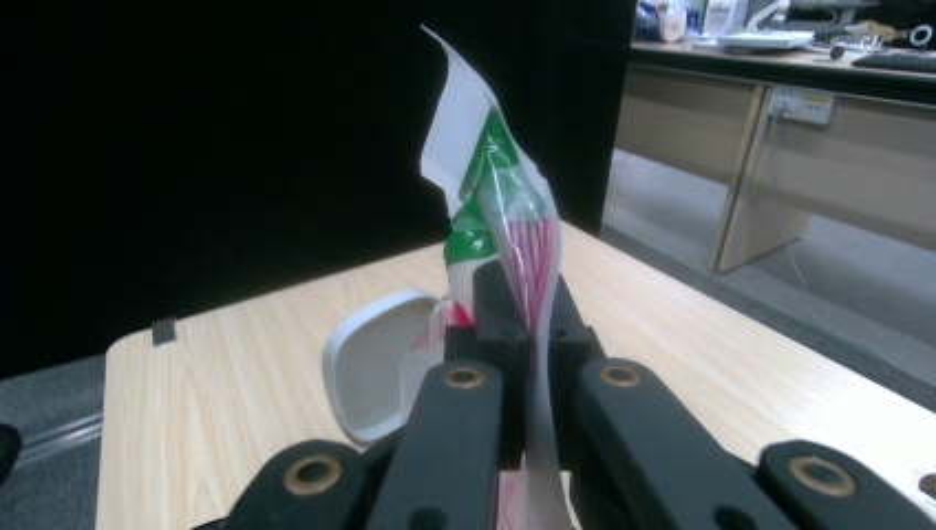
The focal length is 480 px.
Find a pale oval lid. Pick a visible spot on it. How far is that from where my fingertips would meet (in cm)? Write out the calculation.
Where the fingertips would meet: pixel (505, 293), depth ≈ 11.2 cm
Pale oval lid: pixel (376, 358), depth ≈ 24.2 cm
Forward = object depth − fingertip depth = 24.2 − 11.2 = 13.0 cm
Right of the fingertips ≈ -5.5 cm
Down from the fingertips ≈ 4.1 cm
Distance = √(forward² + right² + down²) = √(13.0² + (-5.5)² + 4.1²) = 14.7 cm
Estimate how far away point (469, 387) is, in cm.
6.8
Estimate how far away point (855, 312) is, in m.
1.620
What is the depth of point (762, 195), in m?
1.723
